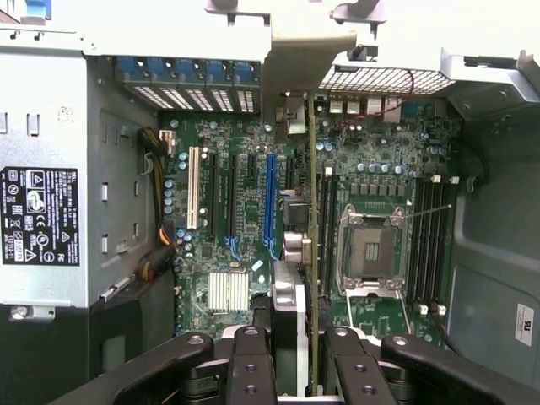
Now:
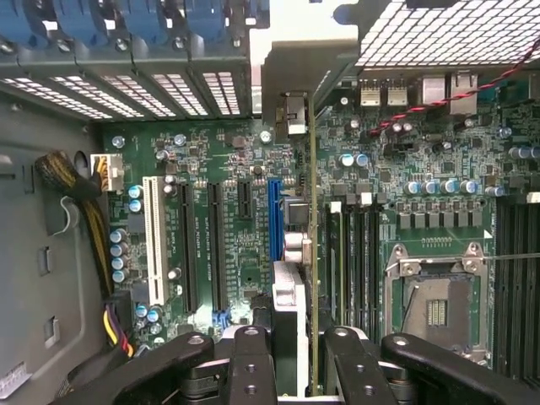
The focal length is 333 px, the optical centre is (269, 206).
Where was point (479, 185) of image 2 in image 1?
[405, 169]
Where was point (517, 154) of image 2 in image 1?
[430, 151]
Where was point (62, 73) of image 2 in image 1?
[167, 87]
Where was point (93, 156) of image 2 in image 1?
[161, 131]
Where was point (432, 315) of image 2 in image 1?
[369, 252]
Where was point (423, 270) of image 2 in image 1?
[364, 222]
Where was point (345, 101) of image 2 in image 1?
[320, 109]
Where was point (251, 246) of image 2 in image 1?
[253, 198]
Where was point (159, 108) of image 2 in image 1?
[205, 105]
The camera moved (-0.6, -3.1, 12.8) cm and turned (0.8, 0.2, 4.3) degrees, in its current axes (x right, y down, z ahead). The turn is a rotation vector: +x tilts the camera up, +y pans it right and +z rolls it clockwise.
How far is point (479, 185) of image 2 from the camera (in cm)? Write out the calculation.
In image 1: (405, 169)
Lens distortion: small
Corrected for the turn = (405, 169) rotated by (-0.8, -0.2, -4.3) degrees = (400, 164)
Parallax in x = 400 - 479 = -79 px
Pixels from centre = 400 - 269 = 131 px
Depth = (focal length * move right - pixels from centre * move ahead) / parallax = (333 * (-0.6) - 131 * 12.8) / (-79) = (-199.8 - 1676.8) / (-79) = -1876.6 / (-79) = 23.8 cm
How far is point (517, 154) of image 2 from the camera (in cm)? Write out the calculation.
In image 1: (430, 151)
Lens distortion: small
Corrected for the turn = (430, 151) rotated by (-0.8, -0.2, -4.3) degrees = (424, 144)
Parallax in x = 424 - 517 = -93 px
Pixels from centre = 424 - 269 = 155 px
Depth = (focal length * move right - pixels from centre * move ahead) / parallax = (333 * (-0.6) - 155 * 12.8) / (-93) = (-199.8 - 1984) / (-93) = -2183.8 / (-93) = 23.5 cm
